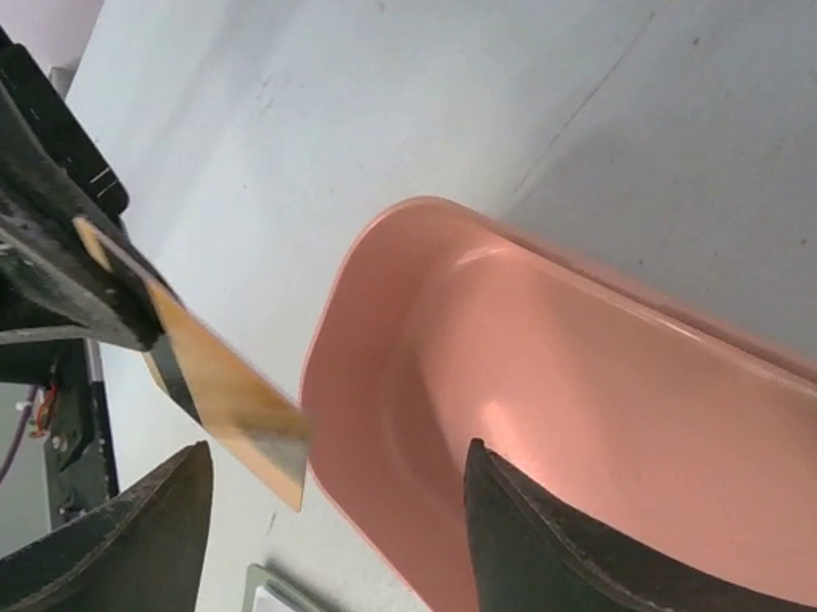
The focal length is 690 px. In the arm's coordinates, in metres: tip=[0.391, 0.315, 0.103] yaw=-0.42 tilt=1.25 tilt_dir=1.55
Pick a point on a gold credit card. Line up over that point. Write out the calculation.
Gold credit card: at (218, 389)
Where the gripper would land: (336, 458)
Offset right in the image ≈ 0.006 m, ignoring height (the point only appears left of the landing spot because of the viewpoint)
Offset up in the image ≈ 0.010 m
Image right, in the arm's axes = (cos(yaw), sin(yaw)) = (cos(-0.42), sin(-0.42)) = (0.913, -0.408)
Image up, in the arm's axes = (-sin(yaw), cos(yaw)) = (0.408, 0.913)
Move = offset right * image right + offset up * image up = 0.006 * (0.913, -0.408) + 0.010 * (0.408, 0.913) = (0.010, 0.007) m
Target = tip + move = (0.391, 0.315) + (0.010, 0.007) = (0.401, 0.322) m
Distance to move = sqrt(0.010^2 + 0.007^2) = 0.012 m
Lined up to begin with (within 0.02 m)? 0.012 < 0.02, so yes
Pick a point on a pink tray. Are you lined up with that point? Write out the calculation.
Pink tray: at (751, 463)
Where the gripper would land: (336, 458)
Offset right in the image ≈ 0.054 m
Offset up in the image ≈ -0.001 m
Image right, in the arm's axes = (cos(yaw), sin(yaw)) = (cos(-0.42), sin(-0.42)) = (0.913, -0.408)
Image up, in the arm's axes = (-sin(yaw), cos(yaw)) = (0.408, 0.913)
Move = offset right * image right + offset up * image up = 0.054 * (0.913, -0.408) + (-0.001) * (0.408, 0.913) = (0.049, -0.023) m
Target = tip + move = (0.391, 0.315) + (0.049, -0.023) = (0.440, 0.292) m
Distance to move = sqrt(0.049^2 + (-0.023)^2) = 0.054 m
Lined up (within 0.02 m)? 0.054 >= 0.02, so no
